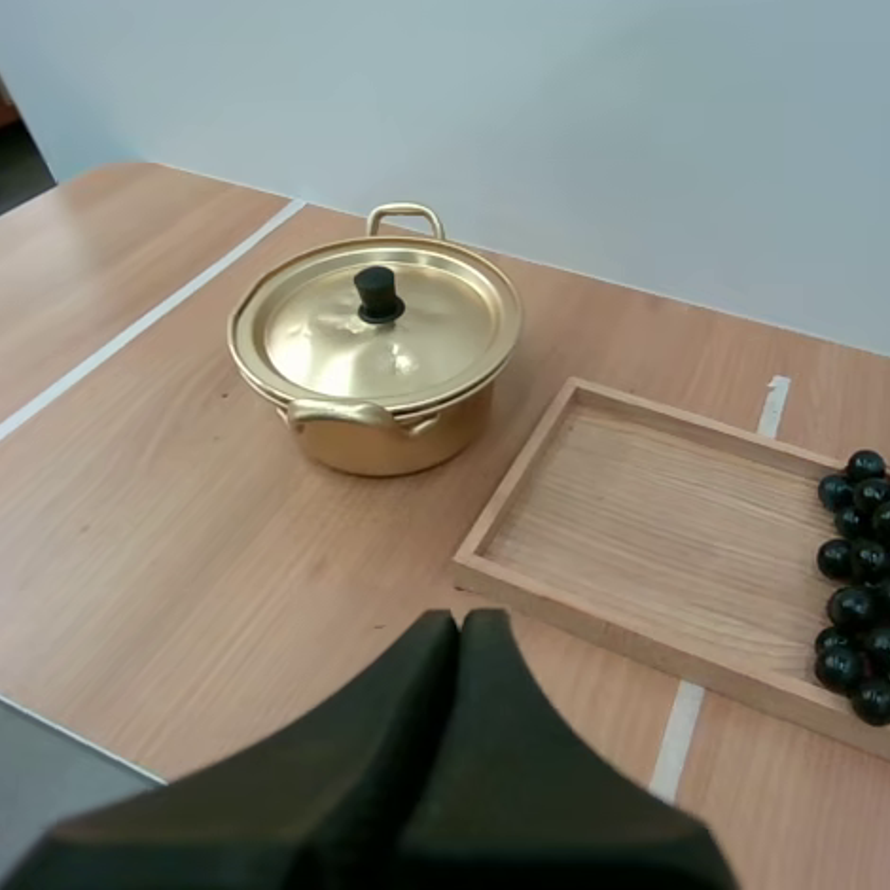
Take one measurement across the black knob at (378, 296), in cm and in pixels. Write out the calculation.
True span: about 3.2 cm
Endpoints: (375, 265), (382, 321)
Span in the image = sqrt((382 - 375)^2 + (321 - 265)^2) = 56 px
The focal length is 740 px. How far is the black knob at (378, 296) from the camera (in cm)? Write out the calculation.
Distance from the camera = focal length * true span / span in the image = 740 * 3.2 / 56 = 42.3 cm
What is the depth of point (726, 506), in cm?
42.7
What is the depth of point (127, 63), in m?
0.640
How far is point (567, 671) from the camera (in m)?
0.361
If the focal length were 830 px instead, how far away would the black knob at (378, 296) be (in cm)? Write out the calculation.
Distance from the camera = focal length * true span / span in the image = 830 * 3.2 / 56 = 47.4 cm
